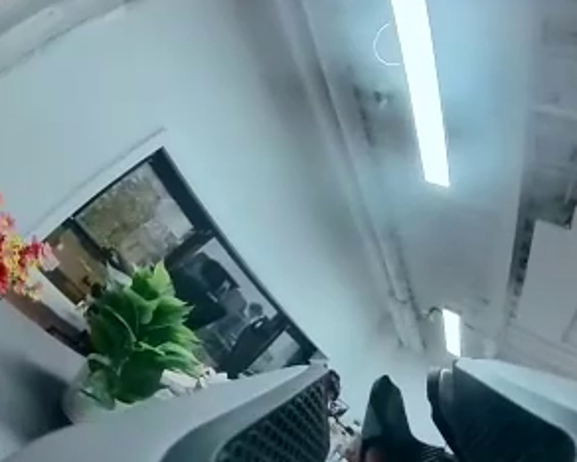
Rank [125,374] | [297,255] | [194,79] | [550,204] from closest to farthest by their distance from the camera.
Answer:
[125,374], [550,204], [194,79], [297,255]

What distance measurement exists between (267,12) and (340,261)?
2.856 metres

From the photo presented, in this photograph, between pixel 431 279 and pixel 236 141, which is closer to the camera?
pixel 236 141

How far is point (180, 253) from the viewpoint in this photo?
2788 mm

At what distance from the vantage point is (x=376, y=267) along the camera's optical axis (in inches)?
142.79

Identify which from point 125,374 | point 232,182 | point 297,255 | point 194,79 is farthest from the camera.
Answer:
point 297,255

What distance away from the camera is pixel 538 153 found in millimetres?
1502

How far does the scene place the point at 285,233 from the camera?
318.1 centimetres

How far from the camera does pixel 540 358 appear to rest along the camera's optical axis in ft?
9.609

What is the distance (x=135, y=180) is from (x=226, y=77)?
1040mm

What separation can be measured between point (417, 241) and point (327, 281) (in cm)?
126.3

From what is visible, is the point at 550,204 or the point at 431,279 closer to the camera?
the point at 550,204

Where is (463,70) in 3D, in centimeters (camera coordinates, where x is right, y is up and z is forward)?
(110.6, 111.2, 161.4)

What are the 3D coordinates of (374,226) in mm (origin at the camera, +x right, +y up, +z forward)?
(887, 52, 3042)

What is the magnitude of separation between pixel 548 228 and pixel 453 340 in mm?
2383

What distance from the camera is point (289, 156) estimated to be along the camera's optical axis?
2878 mm

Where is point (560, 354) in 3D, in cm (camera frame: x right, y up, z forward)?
(325.9, -164.6, 255.7)

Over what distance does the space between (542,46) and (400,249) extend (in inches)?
113.55

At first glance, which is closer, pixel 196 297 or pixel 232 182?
pixel 196 297

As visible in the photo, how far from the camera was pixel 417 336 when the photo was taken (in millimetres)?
4488

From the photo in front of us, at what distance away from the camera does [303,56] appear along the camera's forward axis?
202.9 cm

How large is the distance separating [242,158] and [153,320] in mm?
2254

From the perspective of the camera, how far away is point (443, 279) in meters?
3.493
